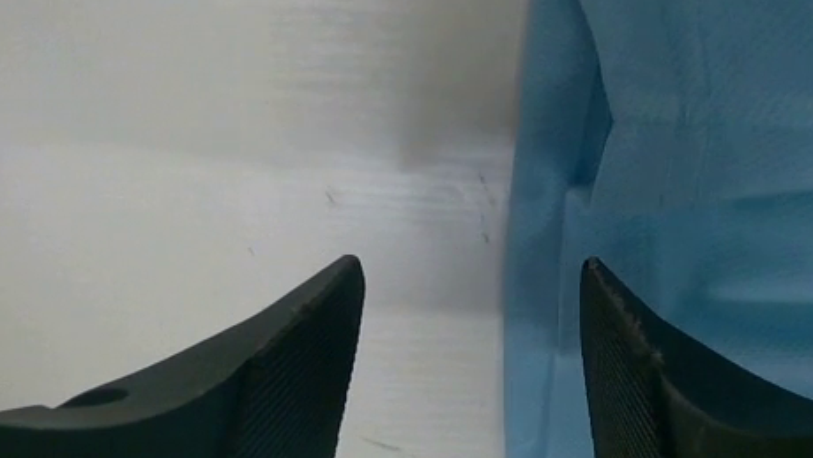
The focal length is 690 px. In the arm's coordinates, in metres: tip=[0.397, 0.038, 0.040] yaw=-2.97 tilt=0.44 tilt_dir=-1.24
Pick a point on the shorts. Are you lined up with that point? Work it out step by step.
Shorts: at (776, 200)
Spot straight below the gripper: (483, 208)
Gap right in the image ≈ 0.069 m
Gap up in the image ≈ 0.010 m
Image right, in the arm's axes = (cos(yaw), sin(yaw)) = (cos(-2.97), sin(-2.97)) = (-0.985, -0.171)
Image up, in the arm's axes = (-sin(yaw), cos(yaw)) = (0.171, -0.985)
Move = gap right × image right + gap up × image up = 0.069 × (-0.985, -0.171) + 0.010 × (0.171, -0.985) = (-0.066, -0.022) m
New position = tip + move = (0.397, 0.038) + (-0.066, -0.022) = (0.331, 0.016) m
Length of the move = √((-0.066)² + (-0.022)²) = 0.070 m
Lined up (within 0.02 m)? 0.070 ≥ 0.02, so no
